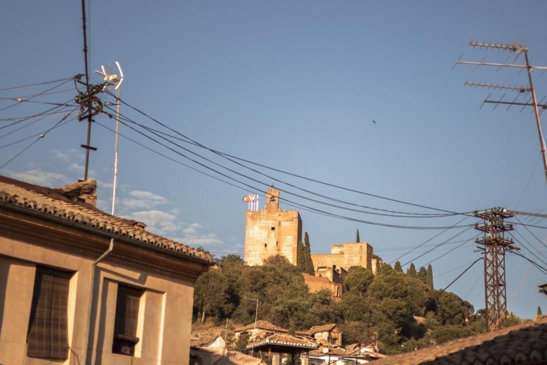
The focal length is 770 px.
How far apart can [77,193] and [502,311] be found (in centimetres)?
2105

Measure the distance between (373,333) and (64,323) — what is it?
5923 centimetres

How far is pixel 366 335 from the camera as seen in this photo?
232 feet

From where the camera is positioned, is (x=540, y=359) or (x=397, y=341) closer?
(x=540, y=359)

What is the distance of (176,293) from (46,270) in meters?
3.25

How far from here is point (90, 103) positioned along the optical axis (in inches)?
830

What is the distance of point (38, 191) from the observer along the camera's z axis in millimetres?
17840

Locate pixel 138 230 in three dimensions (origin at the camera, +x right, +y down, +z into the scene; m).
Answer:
(-2.90, 1.03, 16.55)

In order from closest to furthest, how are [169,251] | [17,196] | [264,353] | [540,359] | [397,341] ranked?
[540,359]
[17,196]
[169,251]
[264,353]
[397,341]

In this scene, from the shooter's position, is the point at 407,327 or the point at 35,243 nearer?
the point at 35,243

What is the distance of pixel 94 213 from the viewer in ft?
56.3

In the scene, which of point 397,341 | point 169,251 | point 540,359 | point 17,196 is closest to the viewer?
point 540,359

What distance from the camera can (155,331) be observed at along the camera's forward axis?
16.6m

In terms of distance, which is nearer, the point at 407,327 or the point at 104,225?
the point at 104,225

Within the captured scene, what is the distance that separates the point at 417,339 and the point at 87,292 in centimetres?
6315

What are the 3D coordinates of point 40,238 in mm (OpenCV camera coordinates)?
(-4440, 1070, 14817)

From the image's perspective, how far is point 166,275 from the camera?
17.1 metres

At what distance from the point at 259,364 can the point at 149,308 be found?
6.70 m

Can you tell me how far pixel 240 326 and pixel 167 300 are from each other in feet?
185

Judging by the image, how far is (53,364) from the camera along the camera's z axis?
14543mm

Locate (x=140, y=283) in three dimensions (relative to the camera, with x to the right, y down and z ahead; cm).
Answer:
(-283, 215, 1648)

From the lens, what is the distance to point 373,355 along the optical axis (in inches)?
1410

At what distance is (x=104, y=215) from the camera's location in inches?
690
